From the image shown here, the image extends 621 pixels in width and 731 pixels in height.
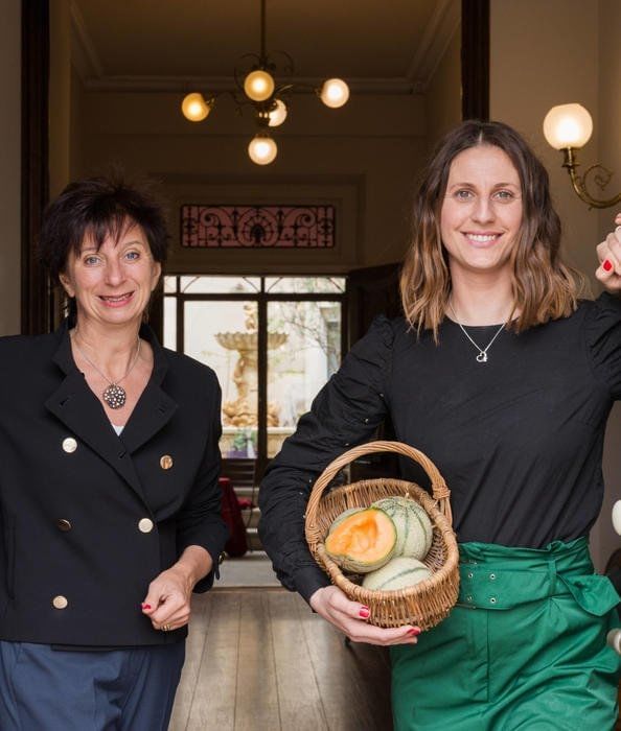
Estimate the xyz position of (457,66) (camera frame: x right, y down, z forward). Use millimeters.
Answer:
(1173, -2392, 9070)

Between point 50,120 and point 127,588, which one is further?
point 50,120

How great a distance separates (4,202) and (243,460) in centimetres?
774

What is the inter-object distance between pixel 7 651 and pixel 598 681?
40.7 inches

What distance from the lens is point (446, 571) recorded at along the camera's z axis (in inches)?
66.3

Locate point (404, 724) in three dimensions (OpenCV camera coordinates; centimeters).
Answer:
(16, 63, 199)

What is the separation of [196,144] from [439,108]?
2.47m

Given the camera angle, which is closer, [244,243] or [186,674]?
[186,674]

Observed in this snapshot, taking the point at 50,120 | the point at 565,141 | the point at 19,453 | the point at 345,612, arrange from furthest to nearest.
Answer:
the point at 50,120
the point at 565,141
the point at 19,453
the point at 345,612

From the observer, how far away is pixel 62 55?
710cm

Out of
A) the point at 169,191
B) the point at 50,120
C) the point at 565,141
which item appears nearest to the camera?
the point at 565,141

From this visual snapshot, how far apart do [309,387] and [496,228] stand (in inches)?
459

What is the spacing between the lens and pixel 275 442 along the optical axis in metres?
13.4

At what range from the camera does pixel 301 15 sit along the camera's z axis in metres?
8.85

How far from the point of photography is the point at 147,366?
230cm

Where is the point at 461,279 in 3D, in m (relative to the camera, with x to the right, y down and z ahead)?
(0.28, -0.16, 2.08)

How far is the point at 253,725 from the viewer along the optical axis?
4711 millimetres

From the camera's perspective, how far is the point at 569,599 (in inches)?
73.9

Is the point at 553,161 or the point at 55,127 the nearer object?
the point at 553,161

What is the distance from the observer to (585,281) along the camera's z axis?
2.11 meters

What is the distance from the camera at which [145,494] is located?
213 cm

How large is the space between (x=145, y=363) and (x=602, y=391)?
0.91 m

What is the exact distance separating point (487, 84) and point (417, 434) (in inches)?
151
